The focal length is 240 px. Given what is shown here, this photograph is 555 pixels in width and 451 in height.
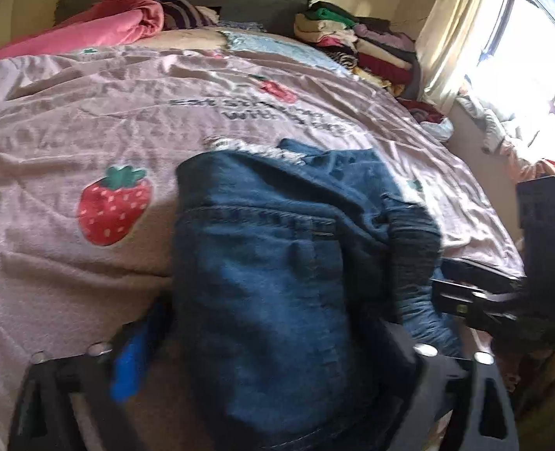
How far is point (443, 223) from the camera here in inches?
9.42

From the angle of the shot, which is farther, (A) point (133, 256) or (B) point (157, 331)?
(A) point (133, 256)

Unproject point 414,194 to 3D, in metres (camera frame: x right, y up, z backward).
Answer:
(0.161, 0.037, -0.246)

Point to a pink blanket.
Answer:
(110, 25)

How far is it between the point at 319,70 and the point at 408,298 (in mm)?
610

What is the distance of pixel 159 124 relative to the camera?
0.647ft

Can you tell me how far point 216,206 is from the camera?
99 mm

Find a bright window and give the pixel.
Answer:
[519, 57]

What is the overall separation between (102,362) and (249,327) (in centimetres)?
5.2

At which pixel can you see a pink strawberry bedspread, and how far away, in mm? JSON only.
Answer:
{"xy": [71, 142], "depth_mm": 151}

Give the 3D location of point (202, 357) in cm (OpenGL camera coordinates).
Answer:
(-2.6, -4.7, -7.2)

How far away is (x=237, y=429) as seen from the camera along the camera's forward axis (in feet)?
0.188

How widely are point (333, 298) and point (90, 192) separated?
168 millimetres

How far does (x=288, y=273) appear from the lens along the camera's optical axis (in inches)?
3.68

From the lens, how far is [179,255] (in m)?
0.093

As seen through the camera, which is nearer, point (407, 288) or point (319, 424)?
point (319, 424)

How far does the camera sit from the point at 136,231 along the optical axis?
123 mm

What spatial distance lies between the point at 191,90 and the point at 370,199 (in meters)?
0.254

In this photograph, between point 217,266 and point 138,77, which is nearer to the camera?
point 217,266

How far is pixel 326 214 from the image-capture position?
109 mm
